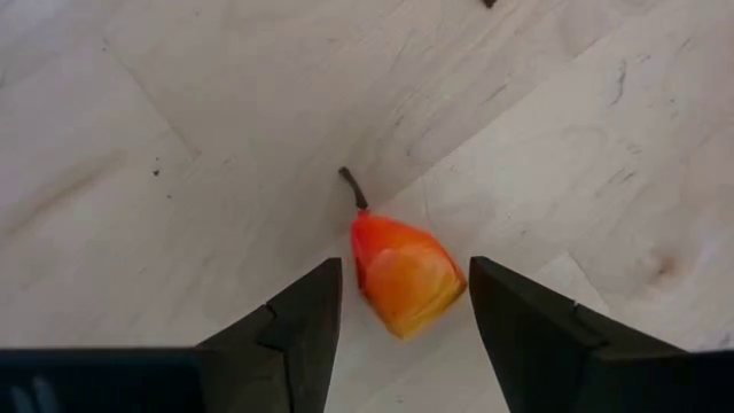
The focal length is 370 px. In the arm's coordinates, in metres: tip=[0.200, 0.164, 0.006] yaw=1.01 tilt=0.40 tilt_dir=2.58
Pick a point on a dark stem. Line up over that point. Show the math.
Dark stem: pixel (356, 191)
Going straight down, the gripper lands at: (404, 270)
Error right in the picture ≈ -0.015 m
Error up in the picture ≈ 0.025 m
Picture right, in the arm's axes = (cos(yaw), sin(yaw)) = (cos(1.01), sin(1.01)) = (0.532, 0.847)
Picture up, in the arm's axes = (-sin(yaw), cos(yaw)) = (-0.847, 0.532)
Move = error right · picture right + error up · picture up = -0.015 · (0.532, 0.847) + 0.025 · (-0.847, 0.532) = (-0.029, 0.001) m
Target = tip + move = (0.200, 0.164) + (-0.029, 0.001) = (0.171, 0.165) m
Distance to move = √((-0.029)² + 0.001²) = 0.029 m
Lined up before the move (within 0.02 m)? 0.029 ≥ 0.02, so no
